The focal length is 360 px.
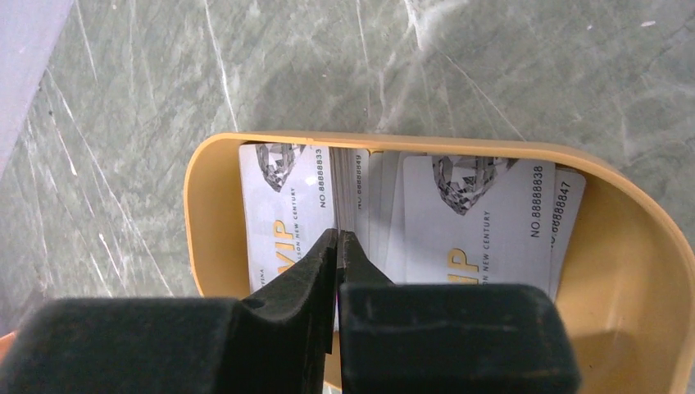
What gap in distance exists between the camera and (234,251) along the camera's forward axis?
192mm

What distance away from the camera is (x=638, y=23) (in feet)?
0.351

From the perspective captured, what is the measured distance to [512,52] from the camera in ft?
0.412

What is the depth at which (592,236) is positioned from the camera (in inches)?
4.60

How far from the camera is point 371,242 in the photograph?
16.2 cm

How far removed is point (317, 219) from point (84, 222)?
0.321 meters

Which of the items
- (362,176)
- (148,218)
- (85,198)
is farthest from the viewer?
(85,198)

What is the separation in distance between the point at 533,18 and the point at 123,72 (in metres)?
0.274

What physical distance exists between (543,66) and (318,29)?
0.325 feet

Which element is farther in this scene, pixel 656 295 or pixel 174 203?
pixel 174 203

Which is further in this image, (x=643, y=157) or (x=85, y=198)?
(x=85, y=198)

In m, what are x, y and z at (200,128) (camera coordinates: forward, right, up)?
(0.226, -0.098, 0.043)

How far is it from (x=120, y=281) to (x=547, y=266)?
35.9cm

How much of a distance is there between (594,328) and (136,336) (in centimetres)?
14.1

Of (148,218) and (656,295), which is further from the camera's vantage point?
(148,218)

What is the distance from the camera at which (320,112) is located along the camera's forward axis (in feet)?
0.570

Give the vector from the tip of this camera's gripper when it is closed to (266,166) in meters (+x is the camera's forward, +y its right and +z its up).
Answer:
(0.014, -0.034, 0.032)

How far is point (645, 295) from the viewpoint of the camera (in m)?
0.107

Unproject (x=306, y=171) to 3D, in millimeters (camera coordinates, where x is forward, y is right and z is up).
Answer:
(151, -20, 10)

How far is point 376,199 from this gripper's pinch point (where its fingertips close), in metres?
0.024

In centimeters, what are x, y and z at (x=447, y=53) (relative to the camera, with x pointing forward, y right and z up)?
(13.8, 3.6, 5.5)

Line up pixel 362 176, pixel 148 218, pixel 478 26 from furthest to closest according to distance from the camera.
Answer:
1. pixel 148 218
2. pixel 362 176
3. pixel 478 26

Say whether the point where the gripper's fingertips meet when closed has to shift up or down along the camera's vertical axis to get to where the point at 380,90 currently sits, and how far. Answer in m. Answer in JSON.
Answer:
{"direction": "up", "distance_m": 0.064}

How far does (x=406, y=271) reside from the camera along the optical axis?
6.09 inches

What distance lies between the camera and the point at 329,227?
0.500ft

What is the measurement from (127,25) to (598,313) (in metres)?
0.317

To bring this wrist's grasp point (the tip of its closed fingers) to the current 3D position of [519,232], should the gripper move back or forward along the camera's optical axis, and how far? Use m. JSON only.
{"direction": "back", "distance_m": 0.023}
